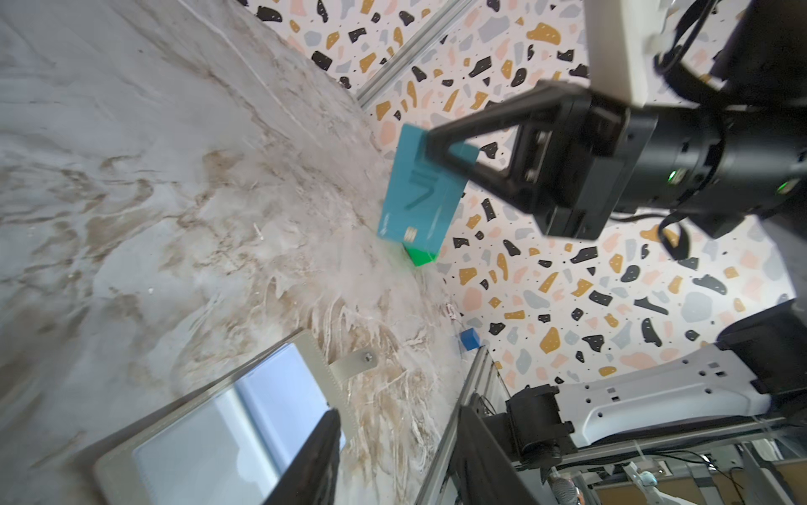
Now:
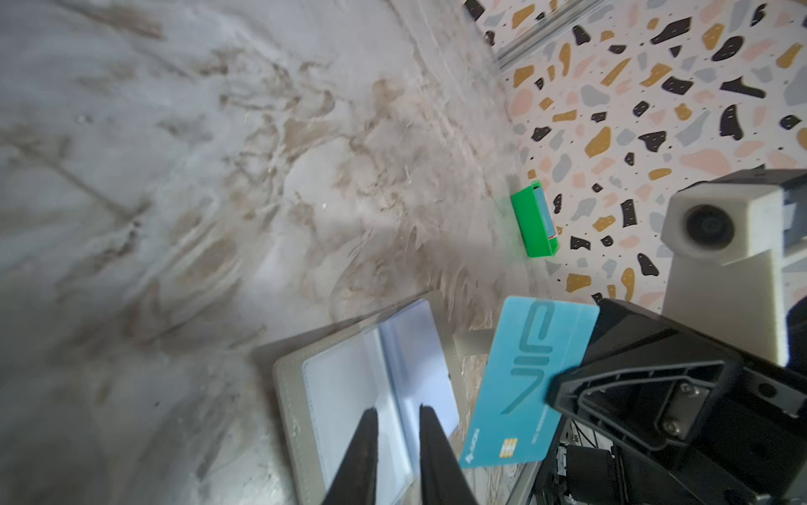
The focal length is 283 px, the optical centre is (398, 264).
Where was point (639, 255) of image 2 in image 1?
[504, 241]
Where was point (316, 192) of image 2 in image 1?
[139, 280]
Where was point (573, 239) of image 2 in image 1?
[455, 239]
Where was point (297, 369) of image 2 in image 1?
[126, 459]
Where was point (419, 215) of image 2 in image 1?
[277, 266]
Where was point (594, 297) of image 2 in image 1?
[482, 284]
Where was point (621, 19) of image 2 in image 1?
[445, 60]
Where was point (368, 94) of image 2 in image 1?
[198, 169]
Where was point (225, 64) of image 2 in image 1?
out of view
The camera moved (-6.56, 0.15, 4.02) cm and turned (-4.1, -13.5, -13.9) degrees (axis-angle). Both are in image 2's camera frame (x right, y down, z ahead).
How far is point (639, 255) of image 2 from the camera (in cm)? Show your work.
Same point in image 1: (504, 241)
Lens distortion: small
Corrected for the turn = (504, 241) rotated by (4.1, 13.5, 13.9) degrees = (595, 255)
Parallax in x = 595 - 639 = -44 px
Pixels from centre = 595 - 398 = 197 px
Depth = (focal length * move right - pixels from centre * move ahead) / parallax = (283 * (-6.56) - 197 * 4.02) / (-44) = (-1856.48 - 791.94) / (-44) = -2648.42 / (-44) = 60.2 cm
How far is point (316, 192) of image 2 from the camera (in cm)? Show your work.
Same point in image 1: (139, 280)
Lens distortion: small
Corrected for the turn = (139, 280) rotated by (4.1, 13.5, 13.9) degrees = (245, 213)
Parallax in x = 245 - 316 = -71 px
Pixels from centre = 245 - 398 = -153 px
Depth = (focal length * move right - pixels from centre * move ahead) / parallax = (283 * (-6.56) - (-153) * 4.02) / (-71) = (-1856.48 - (-615.06)) / (-71) = -1241.42 / (-71) = 17.5 cm
